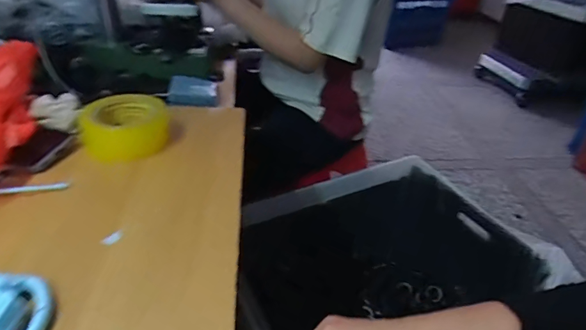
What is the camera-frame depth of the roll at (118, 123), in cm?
57.2
